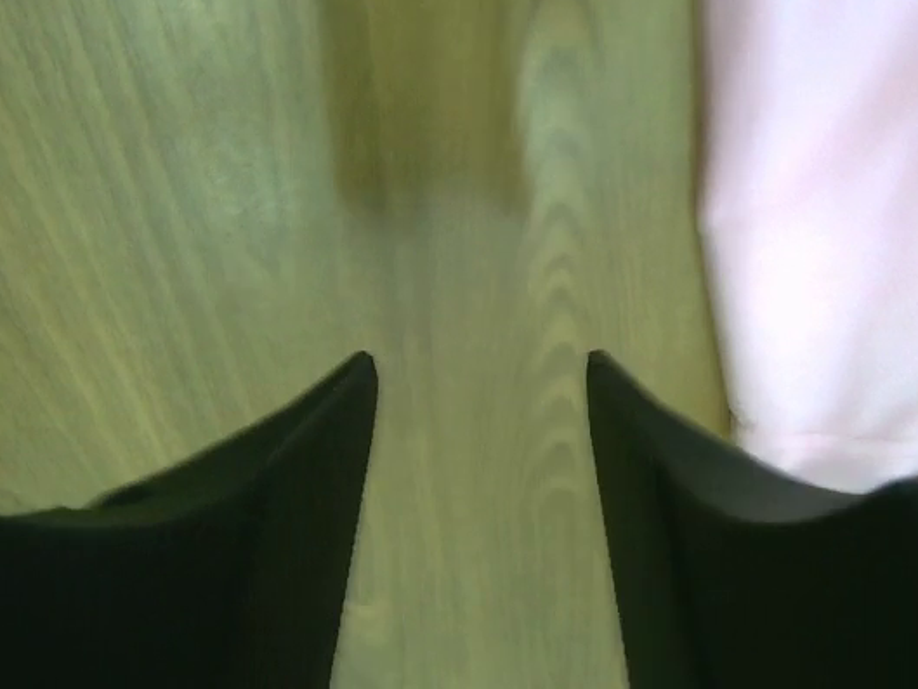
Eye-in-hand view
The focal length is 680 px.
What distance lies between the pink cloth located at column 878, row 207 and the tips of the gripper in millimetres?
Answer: 119 millimeters
